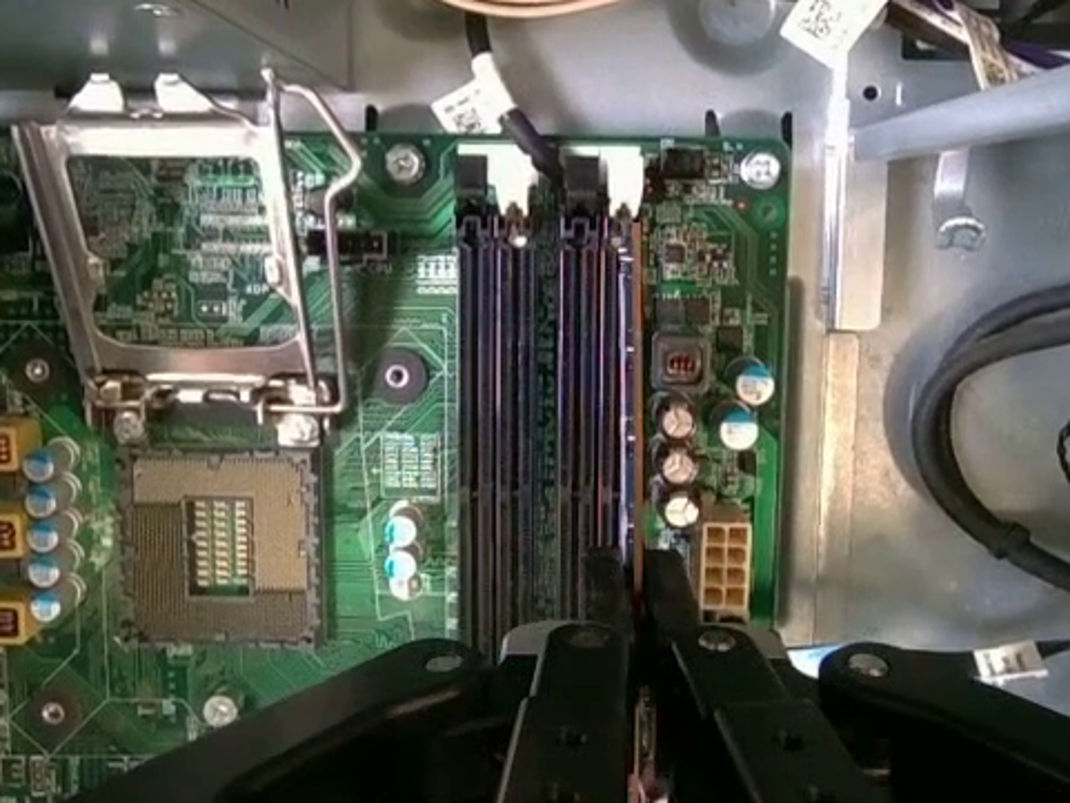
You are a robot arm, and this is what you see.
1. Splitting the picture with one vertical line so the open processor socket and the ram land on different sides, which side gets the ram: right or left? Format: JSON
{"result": "right"}
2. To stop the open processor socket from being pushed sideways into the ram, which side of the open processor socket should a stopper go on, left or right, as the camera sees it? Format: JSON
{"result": "right"}
